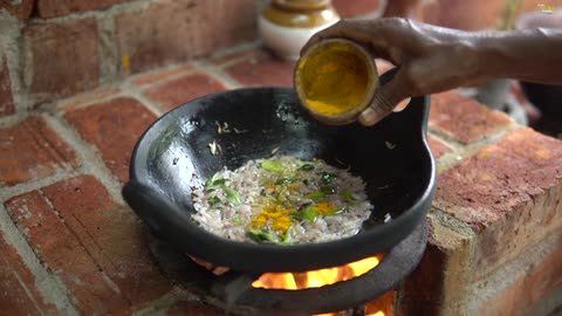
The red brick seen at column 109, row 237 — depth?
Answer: Along the camera's viewing axis, the red brick seen at column 109, row 237 is 36 in out.
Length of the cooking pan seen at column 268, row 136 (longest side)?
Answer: The maximum extent of the cooking pan seen at column 268, row 136 is roughly 11 in.
